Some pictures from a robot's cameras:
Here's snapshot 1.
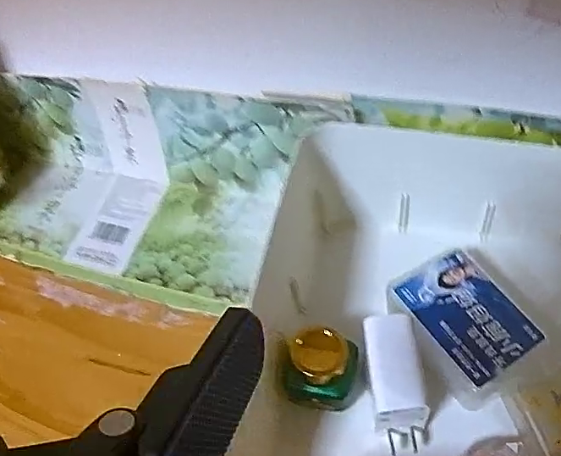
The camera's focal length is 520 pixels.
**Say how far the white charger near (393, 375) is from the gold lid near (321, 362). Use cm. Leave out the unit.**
3.8

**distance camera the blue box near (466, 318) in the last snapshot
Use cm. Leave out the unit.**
27.6

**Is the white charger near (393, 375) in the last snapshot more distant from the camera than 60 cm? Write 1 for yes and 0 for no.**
0

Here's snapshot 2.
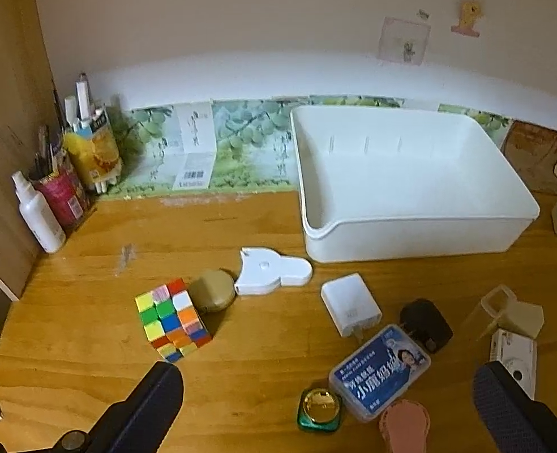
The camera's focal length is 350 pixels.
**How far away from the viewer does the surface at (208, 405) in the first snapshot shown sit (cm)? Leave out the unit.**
9.1

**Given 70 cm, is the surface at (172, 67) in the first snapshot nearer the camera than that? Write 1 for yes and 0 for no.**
1

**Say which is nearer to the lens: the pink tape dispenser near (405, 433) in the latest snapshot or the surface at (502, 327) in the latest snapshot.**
pink tape dispenser near (405, 433) in the latest snapshot

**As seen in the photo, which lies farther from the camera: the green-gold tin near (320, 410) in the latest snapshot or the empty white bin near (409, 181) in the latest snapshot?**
empty white bin

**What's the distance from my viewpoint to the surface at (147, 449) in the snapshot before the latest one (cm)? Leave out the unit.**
7.8

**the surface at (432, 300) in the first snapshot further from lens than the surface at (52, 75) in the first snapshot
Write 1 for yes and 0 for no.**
0

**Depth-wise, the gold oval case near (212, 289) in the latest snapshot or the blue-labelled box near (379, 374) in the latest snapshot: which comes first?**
blue-labelled box

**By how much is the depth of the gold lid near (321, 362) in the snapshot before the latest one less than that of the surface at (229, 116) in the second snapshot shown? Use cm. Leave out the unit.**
27.4

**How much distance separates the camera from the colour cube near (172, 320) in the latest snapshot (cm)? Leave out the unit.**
30.7

